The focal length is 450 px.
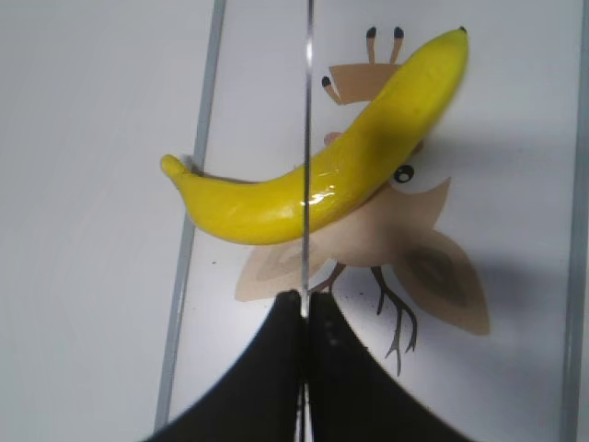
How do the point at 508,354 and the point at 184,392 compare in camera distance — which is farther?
the point at 184,392

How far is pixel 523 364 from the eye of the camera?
233 millimetres

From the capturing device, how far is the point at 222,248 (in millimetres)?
272

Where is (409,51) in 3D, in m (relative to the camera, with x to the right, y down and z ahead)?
(0.065, -0.090, 0.262)

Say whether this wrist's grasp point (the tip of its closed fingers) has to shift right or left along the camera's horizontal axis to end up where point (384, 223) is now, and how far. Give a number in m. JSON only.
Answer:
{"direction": "right", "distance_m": 0.047}

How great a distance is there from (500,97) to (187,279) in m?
0.21

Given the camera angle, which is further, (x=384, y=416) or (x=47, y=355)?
(x=47, y=355)

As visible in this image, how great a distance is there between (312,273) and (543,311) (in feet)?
0.40

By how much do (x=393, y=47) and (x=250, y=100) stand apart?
0.09 meters

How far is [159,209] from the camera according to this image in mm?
289

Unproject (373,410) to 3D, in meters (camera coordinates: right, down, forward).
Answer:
(0.011, 0.031, 0.068)

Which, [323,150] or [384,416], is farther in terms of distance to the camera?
[323,150]

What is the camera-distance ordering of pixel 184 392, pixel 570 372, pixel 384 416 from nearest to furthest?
pixel 384 416
pixel 570 372
pixel 184 392

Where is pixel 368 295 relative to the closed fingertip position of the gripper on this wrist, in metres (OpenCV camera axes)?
(0.038, 0.017, 0.131)

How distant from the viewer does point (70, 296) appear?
297mm

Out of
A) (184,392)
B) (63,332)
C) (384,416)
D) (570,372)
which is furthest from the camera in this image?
(63,332)

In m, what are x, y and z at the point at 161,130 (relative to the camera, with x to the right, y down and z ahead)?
(-0.088, -0.050, 0.294)

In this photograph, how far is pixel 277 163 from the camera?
27.3 centimetres

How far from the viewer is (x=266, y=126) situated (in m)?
0.28

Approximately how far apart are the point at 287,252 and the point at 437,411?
115 millimetres

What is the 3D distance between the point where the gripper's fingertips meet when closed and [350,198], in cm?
11.8

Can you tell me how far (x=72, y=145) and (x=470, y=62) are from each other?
257 millimetres

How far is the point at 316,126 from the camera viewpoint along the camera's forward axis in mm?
269

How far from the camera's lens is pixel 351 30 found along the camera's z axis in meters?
0.27

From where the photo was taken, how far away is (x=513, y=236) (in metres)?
0.24

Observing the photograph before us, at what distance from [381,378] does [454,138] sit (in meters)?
0.20

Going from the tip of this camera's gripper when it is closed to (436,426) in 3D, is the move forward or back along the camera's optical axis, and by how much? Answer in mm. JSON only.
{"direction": "back", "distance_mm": 56}
